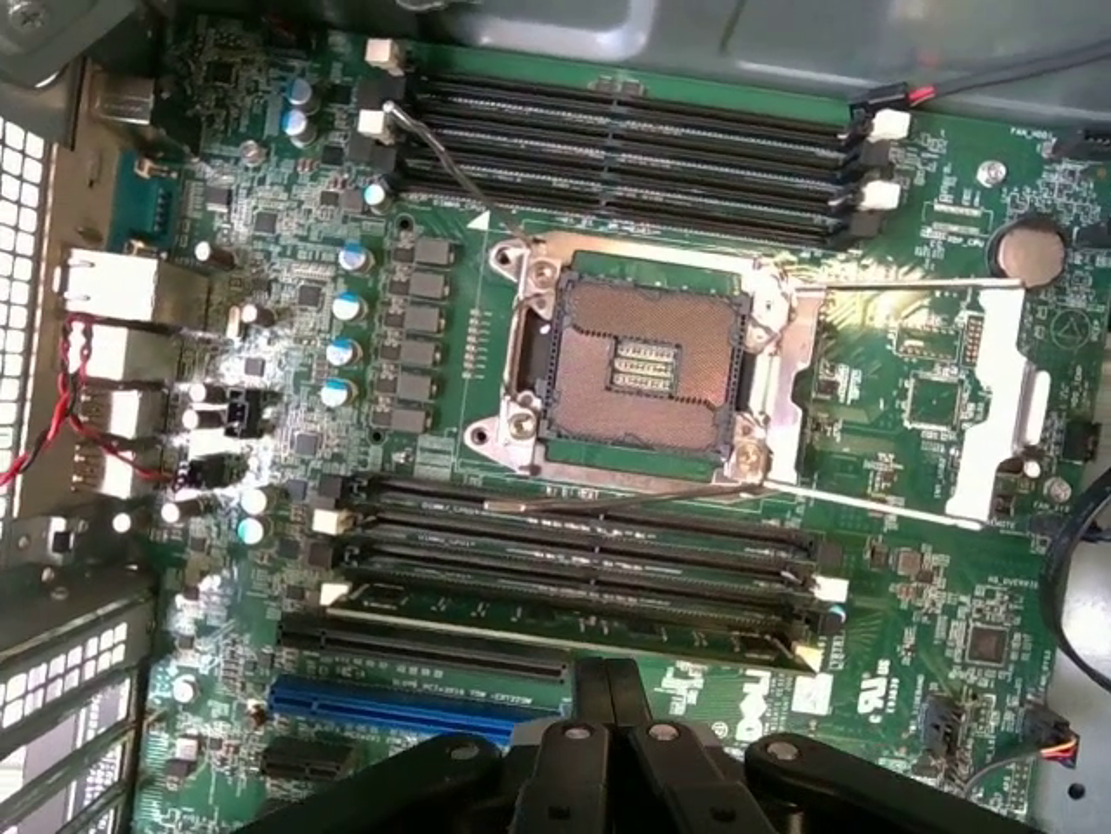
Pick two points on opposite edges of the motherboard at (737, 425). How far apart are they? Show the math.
Actual size ≈ 29.2 cm
Endpoints: (165, 425), (1094, 425)
Apparent size = 1094 − 165 = 929 px
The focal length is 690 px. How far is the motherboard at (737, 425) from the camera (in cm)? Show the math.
Distance = focal length × actual size / apparent size = 690 × 29.2 / 929 = 21.7 cm
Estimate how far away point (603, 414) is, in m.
0.21
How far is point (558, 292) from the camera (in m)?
0.21
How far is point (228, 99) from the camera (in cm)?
21.2
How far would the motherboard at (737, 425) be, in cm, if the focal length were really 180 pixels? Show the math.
Distance = focal length × actual size / apparent size = 180 × 29.2 / 929 = 5.7 cm
